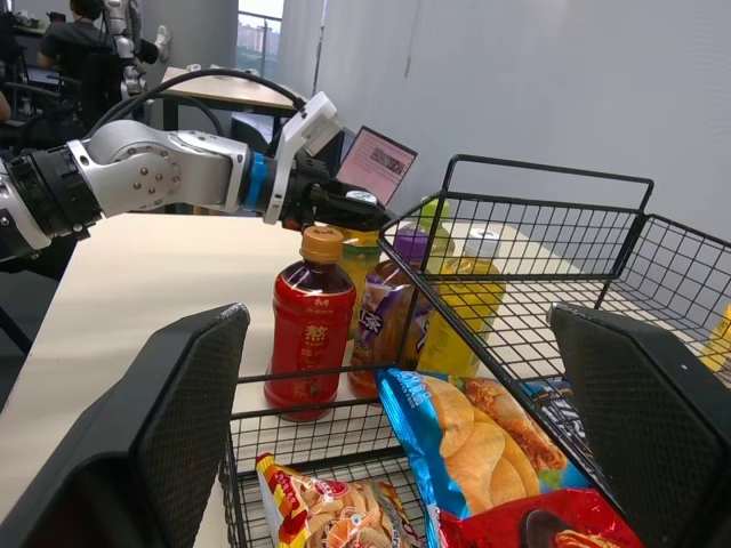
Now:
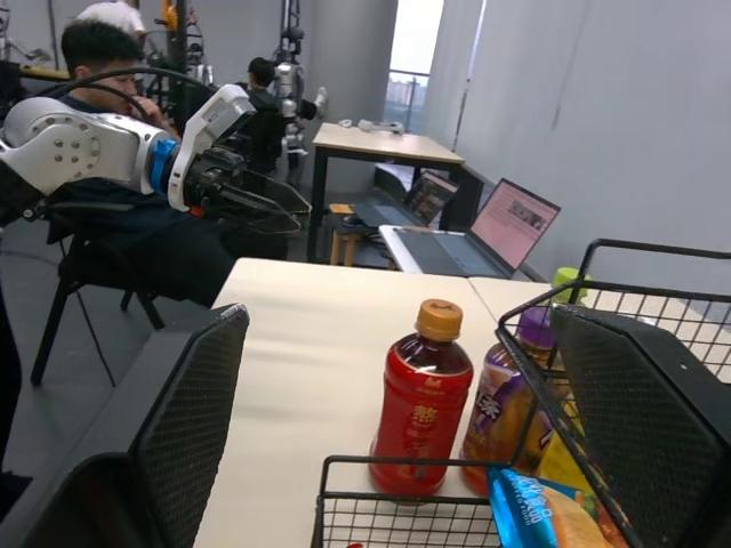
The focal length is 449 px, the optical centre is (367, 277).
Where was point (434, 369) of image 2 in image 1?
[321, 291]
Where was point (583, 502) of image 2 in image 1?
[454, 382]
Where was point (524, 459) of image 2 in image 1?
[405, 362]
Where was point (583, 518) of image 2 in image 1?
[454, 393]
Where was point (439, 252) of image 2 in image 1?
hidden
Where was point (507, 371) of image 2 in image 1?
[386, 287]
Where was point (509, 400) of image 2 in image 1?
[389, 313]
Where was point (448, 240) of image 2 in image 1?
hidden
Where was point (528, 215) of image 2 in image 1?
[388, 161]
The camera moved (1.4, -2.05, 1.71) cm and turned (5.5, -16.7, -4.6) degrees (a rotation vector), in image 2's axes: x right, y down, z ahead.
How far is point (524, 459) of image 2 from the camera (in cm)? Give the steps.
In image 1: (405, 362)
Lens distortion: small
Without the rotation = (405, 362) rotated by (-5.5, 16.7, 4.6) degrees = (537, 424)
Disparity in y = 424 − 459 = -35 px
Pixels from centre = 424 − 277 = 147 px
Depth = (focal length × move down − pixels from centre × move ahead) / disparity = (449 × (-2.05) − 147 × 1.71) / (-35) = (-920.45 − 251.37) / (-35) = -1171.82 / (-35) = 33.5 cm
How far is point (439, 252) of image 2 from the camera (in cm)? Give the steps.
In image 1: hidden, so can't triangulate
Depth by eye ≈ 129.1 cm
